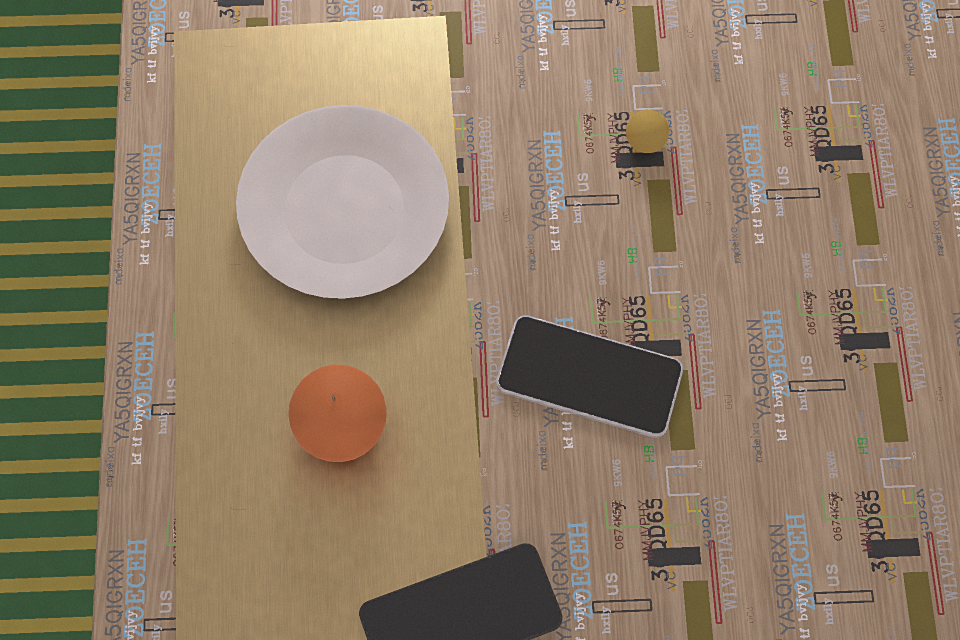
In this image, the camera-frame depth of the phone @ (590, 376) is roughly 131 centimetres.
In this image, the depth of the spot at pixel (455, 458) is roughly 129 centimetres.
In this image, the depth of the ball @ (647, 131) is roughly 136 centimetres.
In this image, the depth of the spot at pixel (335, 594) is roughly 125 centimetres.
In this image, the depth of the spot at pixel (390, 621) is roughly 124 centimetres.
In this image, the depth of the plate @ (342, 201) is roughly 137 centimetres.
